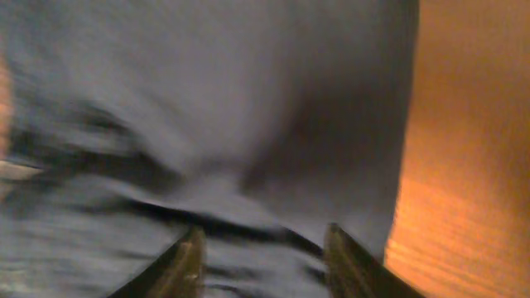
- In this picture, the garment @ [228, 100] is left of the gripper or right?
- I'd say left.
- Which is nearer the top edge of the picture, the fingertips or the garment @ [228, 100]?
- The garment @ [228, 100] is nearer the top of the picture than the fingertips.
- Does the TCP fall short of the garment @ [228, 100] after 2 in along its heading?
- yes
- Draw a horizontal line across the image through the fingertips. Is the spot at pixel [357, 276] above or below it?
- In the image, the spot at pixel [357, 276] is below the fingertips.
